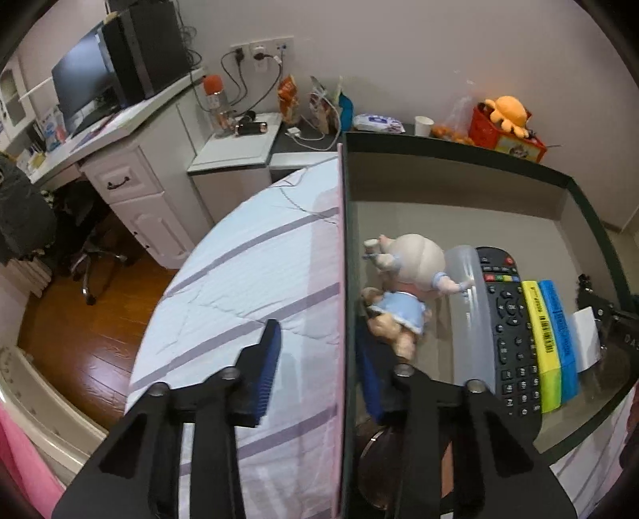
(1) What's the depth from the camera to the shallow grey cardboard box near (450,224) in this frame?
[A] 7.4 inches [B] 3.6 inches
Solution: A
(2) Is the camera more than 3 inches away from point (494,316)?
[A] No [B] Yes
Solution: B
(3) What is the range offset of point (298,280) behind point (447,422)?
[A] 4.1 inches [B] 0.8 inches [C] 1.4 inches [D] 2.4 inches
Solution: A
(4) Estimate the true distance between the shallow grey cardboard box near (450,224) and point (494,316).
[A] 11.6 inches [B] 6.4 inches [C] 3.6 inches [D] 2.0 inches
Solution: C
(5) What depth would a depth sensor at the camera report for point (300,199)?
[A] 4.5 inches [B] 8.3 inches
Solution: B
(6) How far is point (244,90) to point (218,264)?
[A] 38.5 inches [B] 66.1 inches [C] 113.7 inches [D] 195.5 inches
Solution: A
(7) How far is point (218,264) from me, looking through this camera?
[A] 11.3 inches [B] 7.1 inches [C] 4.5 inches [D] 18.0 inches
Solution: B
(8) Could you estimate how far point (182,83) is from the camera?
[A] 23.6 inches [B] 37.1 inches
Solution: A
